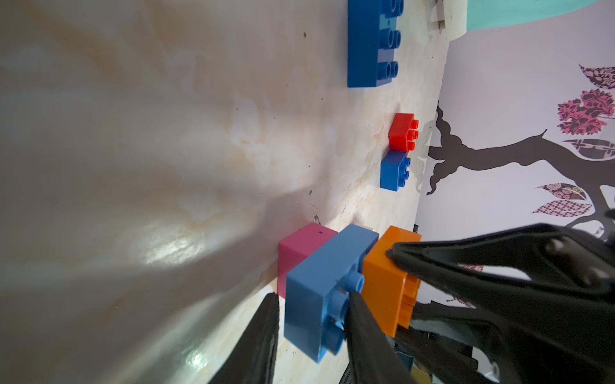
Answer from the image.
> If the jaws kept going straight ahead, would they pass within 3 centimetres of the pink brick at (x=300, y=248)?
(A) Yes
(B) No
(A) Yes
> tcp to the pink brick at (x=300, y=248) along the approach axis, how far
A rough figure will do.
2 centimetres.
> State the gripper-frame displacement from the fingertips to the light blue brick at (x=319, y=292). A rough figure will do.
Right: 0 centimetres, up: 2 centimetres, back: 1 centimetre.
